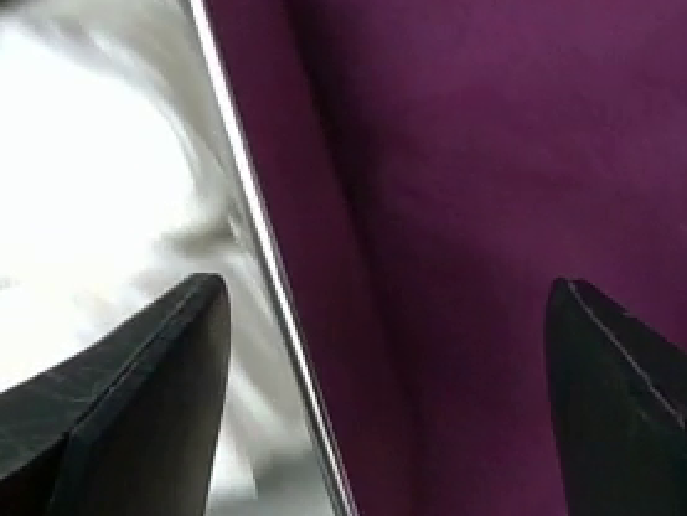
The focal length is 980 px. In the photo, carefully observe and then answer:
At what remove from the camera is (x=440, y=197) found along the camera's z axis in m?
0.209

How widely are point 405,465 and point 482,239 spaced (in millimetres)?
51

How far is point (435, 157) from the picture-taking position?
20.8 cm

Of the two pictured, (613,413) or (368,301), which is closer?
(613,413)

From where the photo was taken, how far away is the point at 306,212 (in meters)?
0.197

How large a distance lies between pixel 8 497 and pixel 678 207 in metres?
0.149

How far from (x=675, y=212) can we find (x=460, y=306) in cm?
5.0

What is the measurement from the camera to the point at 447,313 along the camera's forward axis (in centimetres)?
21.2

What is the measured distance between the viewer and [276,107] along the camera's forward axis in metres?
0.194

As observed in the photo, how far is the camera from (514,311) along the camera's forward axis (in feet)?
0.674

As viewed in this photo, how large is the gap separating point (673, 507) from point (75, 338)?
0.155m

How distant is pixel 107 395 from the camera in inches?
3.86

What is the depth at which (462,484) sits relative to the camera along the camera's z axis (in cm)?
21.6

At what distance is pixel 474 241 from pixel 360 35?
5.1cm

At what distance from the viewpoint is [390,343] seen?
0.219m

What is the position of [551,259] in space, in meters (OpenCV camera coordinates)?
(0.043, 0.000, 0.200)

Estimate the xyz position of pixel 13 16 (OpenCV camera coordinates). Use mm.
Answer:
(-67, -50, 198)

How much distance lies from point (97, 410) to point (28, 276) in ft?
0.406

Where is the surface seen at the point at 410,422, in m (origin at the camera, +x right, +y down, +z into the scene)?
(0.015, 0.036, 0.219)
